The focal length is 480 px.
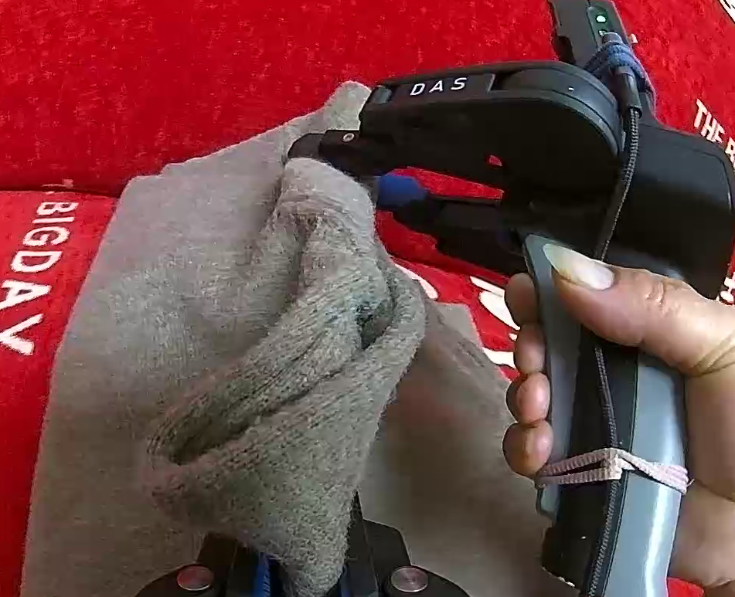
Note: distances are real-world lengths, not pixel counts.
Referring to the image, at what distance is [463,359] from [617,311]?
0.650 feet

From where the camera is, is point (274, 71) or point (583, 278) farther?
point (274, 71)

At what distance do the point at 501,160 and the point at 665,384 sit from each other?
0.277ft

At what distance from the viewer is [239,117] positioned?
0.32 metres

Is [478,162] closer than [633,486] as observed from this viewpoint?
No

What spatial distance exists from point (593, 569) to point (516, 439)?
0.151 feet

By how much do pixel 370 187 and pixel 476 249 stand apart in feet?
0.18

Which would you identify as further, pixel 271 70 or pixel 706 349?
pixel 271 70

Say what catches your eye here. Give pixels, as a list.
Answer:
- grey knit garment [216,331]

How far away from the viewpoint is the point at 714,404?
0.10 metres

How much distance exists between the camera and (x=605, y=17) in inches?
5.73

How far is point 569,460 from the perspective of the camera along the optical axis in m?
0.12

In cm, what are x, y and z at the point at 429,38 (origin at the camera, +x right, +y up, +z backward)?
(5.3, 20.4, -33.3)

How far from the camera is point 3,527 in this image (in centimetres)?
13.0

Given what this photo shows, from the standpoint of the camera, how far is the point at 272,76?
31.4cm

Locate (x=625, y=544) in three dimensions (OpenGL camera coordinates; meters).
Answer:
(0.072, -0.061, -0.102)

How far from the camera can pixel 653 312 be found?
0.11 meters

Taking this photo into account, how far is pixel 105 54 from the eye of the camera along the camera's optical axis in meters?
0.27
